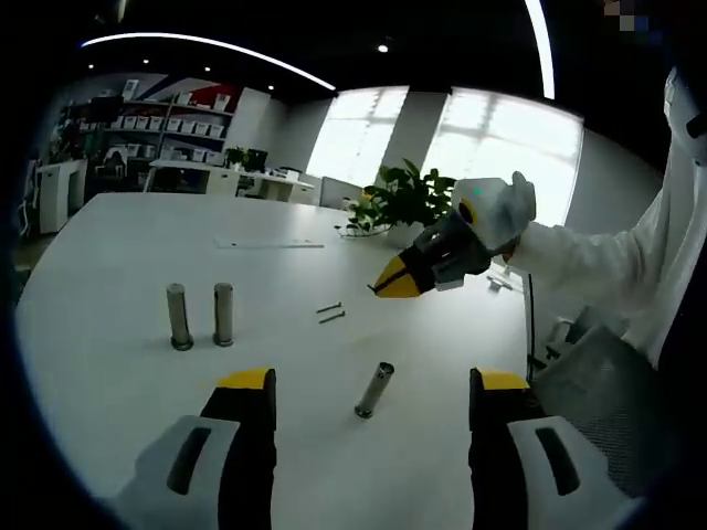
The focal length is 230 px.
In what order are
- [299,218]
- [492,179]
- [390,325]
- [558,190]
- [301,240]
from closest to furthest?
[492,179] < [390,325] < [301,240] < [299,218] < [558,190]

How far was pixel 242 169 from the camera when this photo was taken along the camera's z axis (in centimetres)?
287.2

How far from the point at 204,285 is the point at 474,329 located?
0.497 m

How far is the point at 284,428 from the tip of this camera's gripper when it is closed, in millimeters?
105

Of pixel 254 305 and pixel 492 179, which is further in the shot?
pixel 254 305

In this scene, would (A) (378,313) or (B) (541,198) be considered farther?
(B) (541,198)

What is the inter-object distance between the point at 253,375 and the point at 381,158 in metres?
3.357

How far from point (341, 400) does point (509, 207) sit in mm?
237

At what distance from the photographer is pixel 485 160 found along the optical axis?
214.7 cm

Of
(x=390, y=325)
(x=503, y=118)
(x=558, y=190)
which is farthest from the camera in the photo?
(x=503, y=118)

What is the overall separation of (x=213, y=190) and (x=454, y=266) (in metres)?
2.905

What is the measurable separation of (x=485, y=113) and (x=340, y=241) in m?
2.651

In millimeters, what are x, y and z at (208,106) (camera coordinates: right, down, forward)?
(-3261, -3324, 3022)

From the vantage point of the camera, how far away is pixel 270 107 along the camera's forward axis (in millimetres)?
4157

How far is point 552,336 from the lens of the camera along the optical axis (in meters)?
1.350

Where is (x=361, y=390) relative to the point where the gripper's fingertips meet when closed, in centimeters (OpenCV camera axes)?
(-1.0, 6.7, 10.4)

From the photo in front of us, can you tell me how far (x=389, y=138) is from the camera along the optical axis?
9.233ft

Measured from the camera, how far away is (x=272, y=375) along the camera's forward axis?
0.096 m

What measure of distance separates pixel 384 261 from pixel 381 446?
568 mm

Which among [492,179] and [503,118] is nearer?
[492,179]

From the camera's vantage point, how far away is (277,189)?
3.255 meters

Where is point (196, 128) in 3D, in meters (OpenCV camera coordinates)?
(-3.479, -2.849, 3.095)

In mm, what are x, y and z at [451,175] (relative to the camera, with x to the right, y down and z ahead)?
(955, -1085, 2408)

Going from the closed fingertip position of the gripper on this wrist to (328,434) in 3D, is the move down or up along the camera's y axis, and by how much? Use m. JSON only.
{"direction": "down", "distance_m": 0.080}

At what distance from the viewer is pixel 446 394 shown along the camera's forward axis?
24.3 centimetres

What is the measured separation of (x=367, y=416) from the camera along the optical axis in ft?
0.615

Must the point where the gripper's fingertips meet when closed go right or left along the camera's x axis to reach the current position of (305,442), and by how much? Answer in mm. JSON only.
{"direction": "left", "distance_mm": 53}
